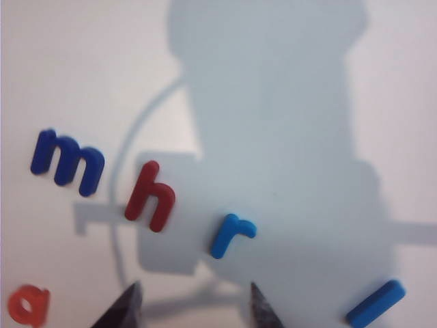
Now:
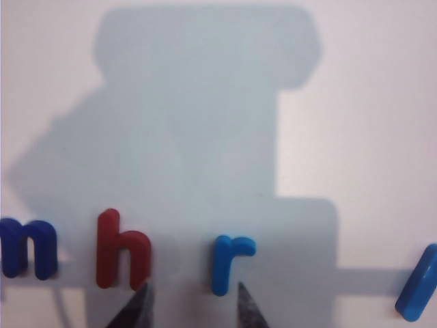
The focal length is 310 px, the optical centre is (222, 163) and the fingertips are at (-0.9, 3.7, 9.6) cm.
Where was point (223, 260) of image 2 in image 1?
[227, 233]
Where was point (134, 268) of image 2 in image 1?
[157, 214]
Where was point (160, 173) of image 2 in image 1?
[201, 148]
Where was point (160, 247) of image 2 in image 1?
[181, 205]
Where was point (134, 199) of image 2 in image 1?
[173, 161]
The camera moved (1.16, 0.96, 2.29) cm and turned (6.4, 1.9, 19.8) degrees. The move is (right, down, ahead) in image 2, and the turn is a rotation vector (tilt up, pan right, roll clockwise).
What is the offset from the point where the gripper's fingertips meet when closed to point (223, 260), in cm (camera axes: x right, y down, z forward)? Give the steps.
Same point in image 1: (227, 233)
Lens distortion: small
With the camera's turn undone = (227, 233) rotated by (-6.4, -1.9, -19.8) degrees = (247, 265)
Disparity in x = 247 - 223 = 24 px
Pixels from centre = 247 - 222 = 25 px
Depth = (focal length * move right - pixels from centre * move ahead) / disparity = (310 * 1.16 - 25 * 2.29) / 24 = (359.6 - 57.25) / 24 = 302.35 / 24 = 12.6 cm
Right of the camera = (x - centre x) * depth / focal length = (223 - 222) * 12.6 / 310 = 0.0 cm
Down from the camera = (y - centre y) * depth / focal length = (260 - 163) * 12.6 / 310 = 3.9 cm
Offset = (right, down, depth) - fingertips = (0.0, 3.9, 12.6) - (-0.9, 3.7, 9.6) = (0.9, 0.2, 3.0) cm
Would closing now pinch that exact spot? no
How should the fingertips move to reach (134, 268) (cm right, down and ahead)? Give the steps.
Same point in image 1: (157, 214)
Lens distortion: small
With the camera's turn undone = (157, 214) rotated by (-6.4, -1.9, -19.8) degrees = (172, 272)
Disparity in x = 172 - 134 = 38 px
Pixels from centre = 172 - 222 = -50 px
Depth = (focal length * move right - pixels from centre * move ahead) / disparity = (310 * 1.16 - (-50) * 2.29) / 38 = (359.6 - (-114.5)) / 38 = 474.1 / 38 = 12.5 cm
Right of the camera = (x - centre x) * depth / focal length = (134 - 222) * 12.5 / 310 = -3.5 cm
Down from the camera = (y - centre y) * depth / focal length = (268 - 163) * 12.5 / 310 = 4.2 cm
Offset = (right, down, depth) - fingertips = (-3.5, 4.2, 12.5) - (-0.9, 3.7, 9.6) = (-2.6, 0.5, 2.9) cm
Would closing now pinch that exact spot? no
